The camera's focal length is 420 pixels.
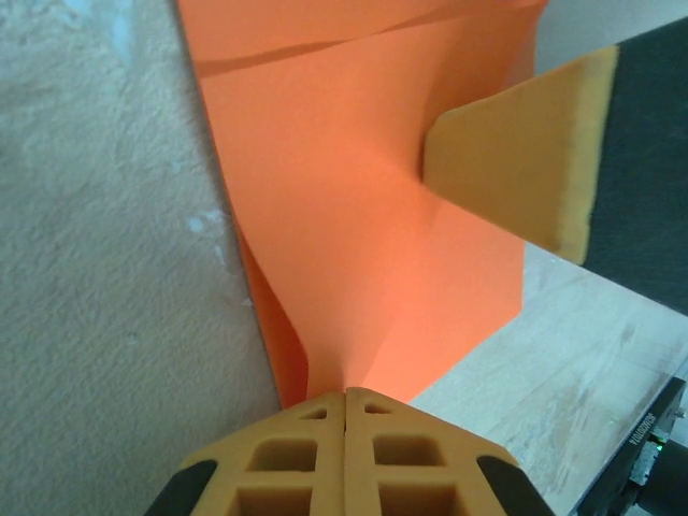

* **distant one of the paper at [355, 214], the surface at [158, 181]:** paper at [355, 214]
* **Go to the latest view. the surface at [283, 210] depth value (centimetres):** 8
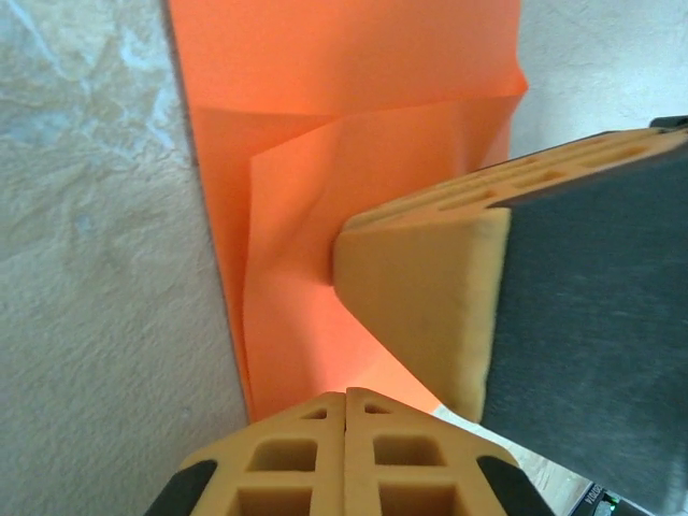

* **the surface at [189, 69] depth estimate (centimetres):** 6
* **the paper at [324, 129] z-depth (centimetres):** 8
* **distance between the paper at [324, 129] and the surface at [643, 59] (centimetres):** 19
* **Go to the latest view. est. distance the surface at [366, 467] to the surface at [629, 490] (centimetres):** 4
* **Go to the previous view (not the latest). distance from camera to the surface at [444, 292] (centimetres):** 12
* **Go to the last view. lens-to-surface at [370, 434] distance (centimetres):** 7
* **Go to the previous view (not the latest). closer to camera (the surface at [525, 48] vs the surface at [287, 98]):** surface at [287, 98]
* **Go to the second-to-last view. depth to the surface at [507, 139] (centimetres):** 8
